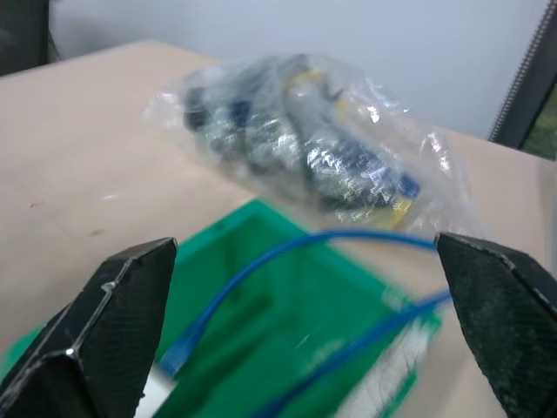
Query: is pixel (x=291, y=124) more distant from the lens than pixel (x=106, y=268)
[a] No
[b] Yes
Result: b
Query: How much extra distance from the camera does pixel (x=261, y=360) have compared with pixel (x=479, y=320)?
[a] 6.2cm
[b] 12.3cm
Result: b
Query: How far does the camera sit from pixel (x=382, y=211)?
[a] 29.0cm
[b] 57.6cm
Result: a
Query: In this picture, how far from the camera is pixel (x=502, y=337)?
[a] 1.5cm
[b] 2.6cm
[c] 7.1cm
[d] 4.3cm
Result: c
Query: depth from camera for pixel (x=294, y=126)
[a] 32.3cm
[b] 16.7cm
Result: a
